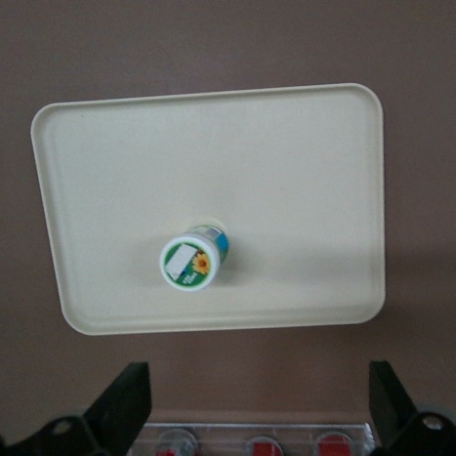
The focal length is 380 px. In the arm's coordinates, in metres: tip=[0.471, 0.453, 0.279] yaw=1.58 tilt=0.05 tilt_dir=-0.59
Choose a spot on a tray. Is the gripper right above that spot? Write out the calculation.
Tray: at (290, 165)
Spot straight below the gripper: (284, 239)
Error right in the image: about 0.009 m
Error up in the image: about 0.084 m
Image right, in the arm's axes = (cos(yaw), sin(yaw)) = (cos(1.58), sin(1.58)) = (-0.009, 1.000)
Image up, in the arm's axes = (-sin(yaw), cos(yaw)) = (-1.000, -0.009)
Move = error right * image right + error up * image up = 0.009 * (-0.009, 1.000) + 0.084 * (-1.000, -0.009) = (-0.084, 0.008) m
New position = tip + move = (0.471, 0.453) + (-0.084, 0.008) = (0.387, 0.461) m
Length of the move = sqrt((-0.084)^2 + 0.008^2) = 0.084 m
Lined up (within 0.02 m)? 0.084 >= 0.02, so no
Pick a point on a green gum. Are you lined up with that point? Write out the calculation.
Green gum: at (196, 260)
Spot straight below the gripper: (284, 239)
Error right in the image: about -0.080 m
Error up in the image: about -0.003 m
Image right, in the arm's axes = (cos(yaw), sin(yaw)) = (cos(1.58), sin(1.58)) = (-0.009, 1.000)
Image up, in the arm's axes = (-sin(yaw), cos(yaw)) = (-1.000, -0.009)
Move = error right * image right + error up * image up = -0.080 * (-0.009, 1.000) + (-0.003) * (-1.000, -0.009) = (0.004, -0.080) m
New position = tip + move = (0.471, 0.453) + (0.004, -0.080) = (0.475, 0.373) m
Length of the move = sqrt(0.004^2 + (-0.080)^2) = 0.080 m
Lined up (within 0.02 m)? 0.080 >= 0.02, so no
